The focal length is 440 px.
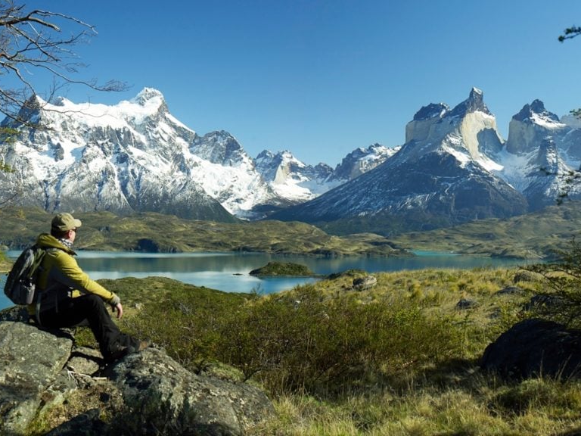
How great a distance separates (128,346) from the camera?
7.37 metres

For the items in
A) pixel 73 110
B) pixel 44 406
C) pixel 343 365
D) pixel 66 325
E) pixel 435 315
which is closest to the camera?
pixel 44 406

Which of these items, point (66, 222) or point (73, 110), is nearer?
point (66, 222)

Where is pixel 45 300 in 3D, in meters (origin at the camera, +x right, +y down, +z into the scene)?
(-4.20, 1.40, 7.29)

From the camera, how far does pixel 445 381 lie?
33.8 ft

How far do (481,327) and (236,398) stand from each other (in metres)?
10.6

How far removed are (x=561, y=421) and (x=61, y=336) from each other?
7.87m

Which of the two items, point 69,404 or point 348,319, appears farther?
point 348,319

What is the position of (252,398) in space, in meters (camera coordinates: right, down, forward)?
(-0.61, 2.87, 6.96)

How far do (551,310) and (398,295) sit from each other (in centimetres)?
1289

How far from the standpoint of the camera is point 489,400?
8078 millimetres

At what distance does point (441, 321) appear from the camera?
1336 cm

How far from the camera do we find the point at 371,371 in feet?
36.5

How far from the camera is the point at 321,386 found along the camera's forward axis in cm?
1054

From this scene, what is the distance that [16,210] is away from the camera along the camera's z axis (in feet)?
39.9

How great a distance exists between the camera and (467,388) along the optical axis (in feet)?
30.4

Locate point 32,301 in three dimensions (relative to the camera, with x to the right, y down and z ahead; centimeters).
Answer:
(-433, 140, 715)

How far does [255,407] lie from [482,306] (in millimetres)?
13524

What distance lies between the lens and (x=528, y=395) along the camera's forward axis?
7.71 m

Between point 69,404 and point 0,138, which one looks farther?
point 0,138

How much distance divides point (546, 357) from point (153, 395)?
7735 mm

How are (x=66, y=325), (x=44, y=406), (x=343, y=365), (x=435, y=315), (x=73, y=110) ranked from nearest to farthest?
(x=44, y=406), (x=66, y=325), (x=73, y=110), (x=343, y=365), (x=435, y=315)

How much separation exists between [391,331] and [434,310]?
7040mm
